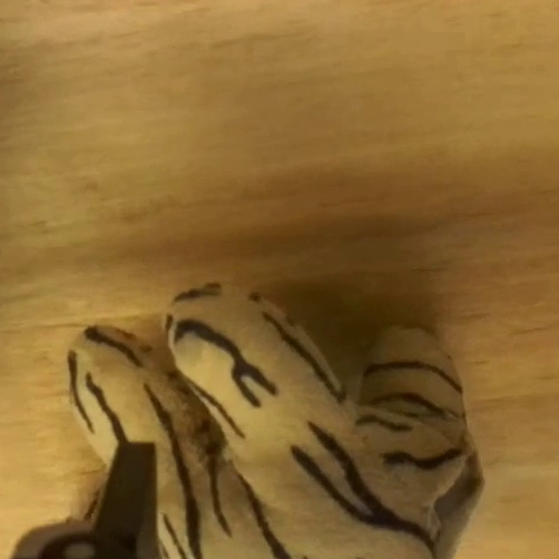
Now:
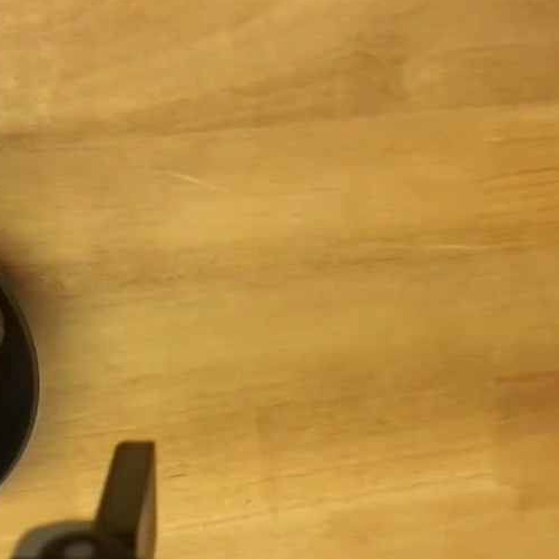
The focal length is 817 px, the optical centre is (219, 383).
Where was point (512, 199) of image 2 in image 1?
out of view
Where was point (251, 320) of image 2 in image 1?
[377, 79]
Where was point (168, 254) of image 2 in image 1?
out of view
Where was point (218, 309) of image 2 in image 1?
[309, 52]
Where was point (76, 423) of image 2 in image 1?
[27, 303]
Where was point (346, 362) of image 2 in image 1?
out of view
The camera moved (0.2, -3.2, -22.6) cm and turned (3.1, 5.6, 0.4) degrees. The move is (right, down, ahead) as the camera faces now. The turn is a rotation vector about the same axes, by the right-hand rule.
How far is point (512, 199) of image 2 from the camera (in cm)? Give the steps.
In image 1: out of view, so can't triangulate
Depth ≈ 43.4 cm
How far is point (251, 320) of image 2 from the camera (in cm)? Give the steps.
In image 1: (377, 79)
Lens distortion: small
Corrected for the turn = (377, 79) rotated by (-3.1, -5.6, -0.4) degrees = (291, 131)
Disparity in y = 131 − 320 = -189 px
Pixels from centre = 131 − 383 = -252 px
Depth = (focal length × move down − pixels from centre × move ahead) / disparity = (817 × (-3.2) − (-252) × (-22.6)) / (-189) = (-2614.4 − 5695.2) / (-189) = -8309.6 / (-189) = 44.0 cm
